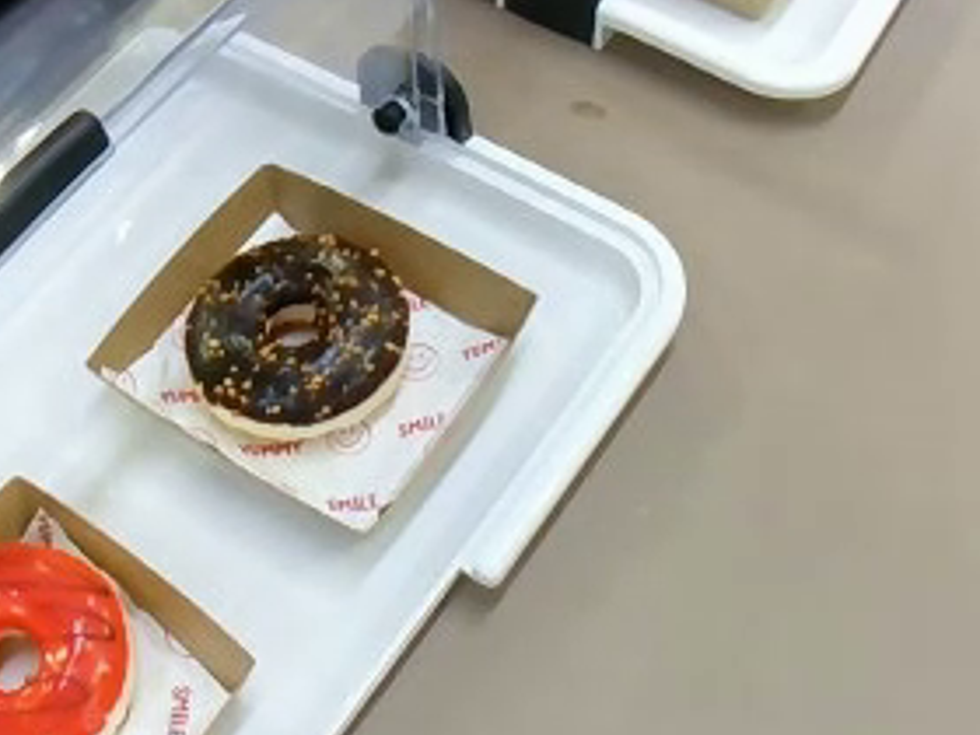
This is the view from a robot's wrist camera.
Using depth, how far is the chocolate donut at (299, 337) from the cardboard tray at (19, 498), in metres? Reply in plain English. The direct distance between the chocolate donut at (299, 337) and the cardboard tray at (19, 498) works out to 0.131 m.
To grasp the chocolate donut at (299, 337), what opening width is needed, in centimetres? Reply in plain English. From the image, the width of the chocolate donut at (299, 337) is estimated at 9.1 cm.
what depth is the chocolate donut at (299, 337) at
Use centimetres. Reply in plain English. Along the camera's viewing axis, the chocolate donut at (299, 337) is 51.6 cm out.
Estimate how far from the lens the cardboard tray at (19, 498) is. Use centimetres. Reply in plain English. The distance between the lens and the cardboard tray at (19, 498) is 48.7 cm.
